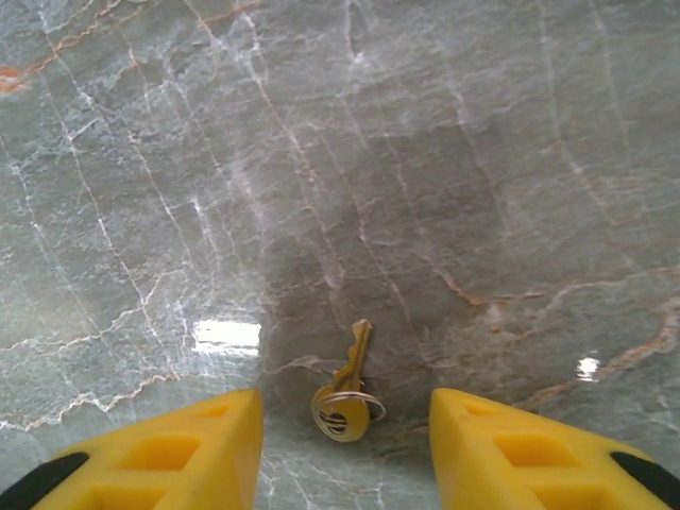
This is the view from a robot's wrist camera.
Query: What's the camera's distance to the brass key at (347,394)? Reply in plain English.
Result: From the viewpoint of this photo, the brass key at (347,394) is 9.4 centimetres away.
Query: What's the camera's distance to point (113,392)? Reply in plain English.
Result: From the viewpoint of this photo, point (113,392) is 11.2 centimetres away.
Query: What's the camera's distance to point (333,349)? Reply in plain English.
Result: From the viewpoint of this photo, point (333,349) is 9.6 centimetres away.
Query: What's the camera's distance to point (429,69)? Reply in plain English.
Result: From the viewpoint of this photo, point (429,69) is 8.1 centimetres away.
